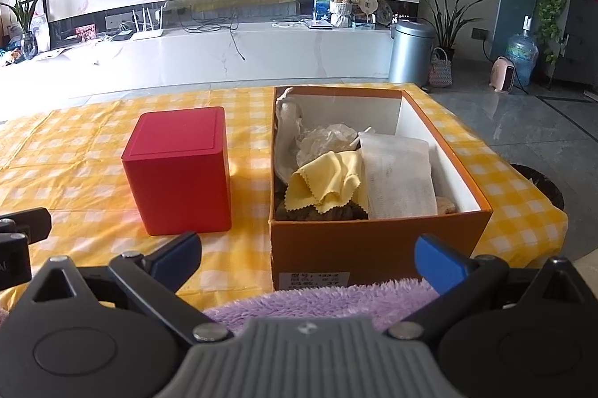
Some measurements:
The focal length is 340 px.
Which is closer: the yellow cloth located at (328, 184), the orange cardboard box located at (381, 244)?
the orange cardboard box

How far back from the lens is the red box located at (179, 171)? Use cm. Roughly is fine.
35 cm

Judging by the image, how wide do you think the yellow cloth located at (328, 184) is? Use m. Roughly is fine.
0.08 m

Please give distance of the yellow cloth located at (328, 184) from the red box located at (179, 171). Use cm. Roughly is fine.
16 cm

